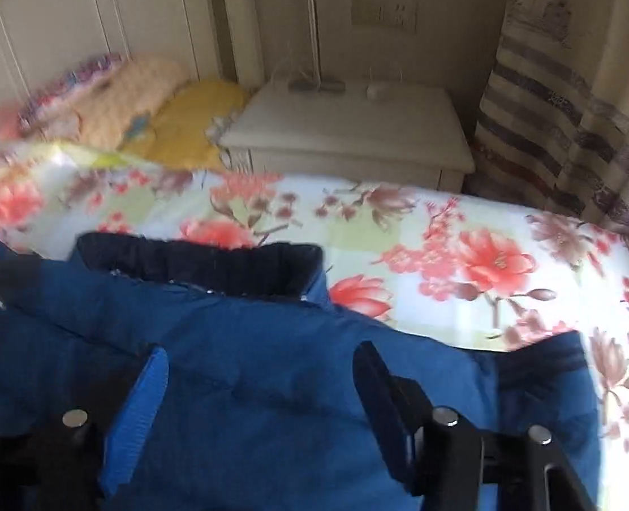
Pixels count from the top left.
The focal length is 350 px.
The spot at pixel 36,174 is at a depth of 34.9 centimeters.
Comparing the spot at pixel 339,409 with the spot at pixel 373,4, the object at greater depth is the spot at pixel 373,4.
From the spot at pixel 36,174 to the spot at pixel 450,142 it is 73.5 centimeters.
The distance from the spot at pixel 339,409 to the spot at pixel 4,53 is 165.4 centimeters.
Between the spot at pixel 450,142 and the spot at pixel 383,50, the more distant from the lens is the spot at pixel 383,50.
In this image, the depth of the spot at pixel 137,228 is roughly 29.7 centimeters.
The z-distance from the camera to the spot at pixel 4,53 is 79.9 centimeters.
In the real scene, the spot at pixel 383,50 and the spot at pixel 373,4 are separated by 13.1 centimeters, point to point.
